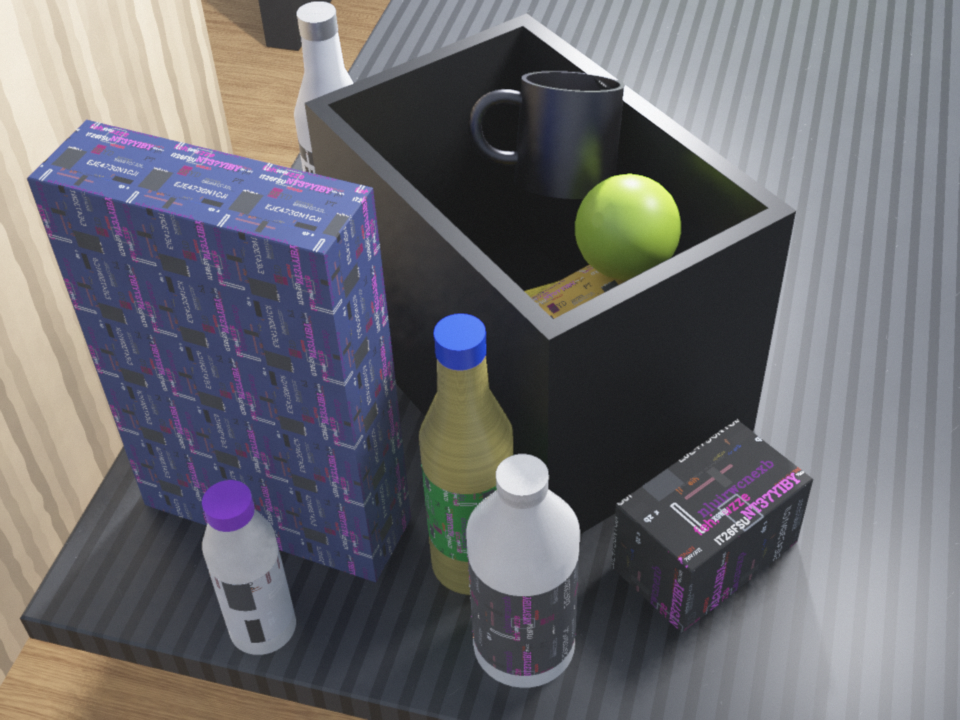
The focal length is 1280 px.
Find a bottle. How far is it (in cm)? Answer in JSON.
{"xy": [246, 570], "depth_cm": 79.8}
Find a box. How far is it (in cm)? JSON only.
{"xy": [236, 334], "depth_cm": 76.2}
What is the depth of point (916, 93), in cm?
129.0
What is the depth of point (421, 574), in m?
0.909
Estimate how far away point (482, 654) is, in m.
0.841
